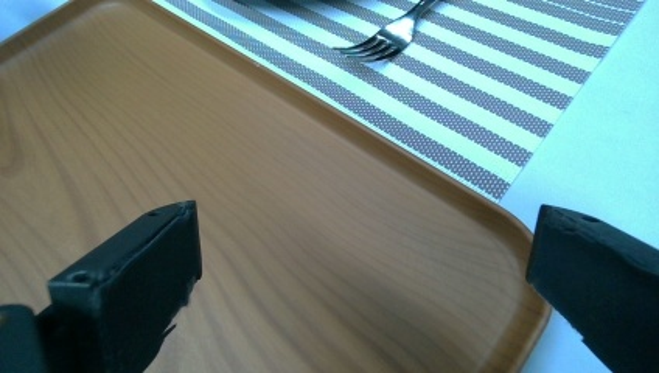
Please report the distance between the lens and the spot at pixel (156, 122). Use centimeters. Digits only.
20.7
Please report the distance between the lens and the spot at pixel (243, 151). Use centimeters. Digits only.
18.8
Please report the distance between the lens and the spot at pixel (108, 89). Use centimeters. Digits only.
22.7
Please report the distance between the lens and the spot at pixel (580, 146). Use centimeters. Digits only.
16.6
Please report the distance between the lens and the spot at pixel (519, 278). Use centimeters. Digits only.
13.8
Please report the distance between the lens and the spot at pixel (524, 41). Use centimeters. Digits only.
20.5
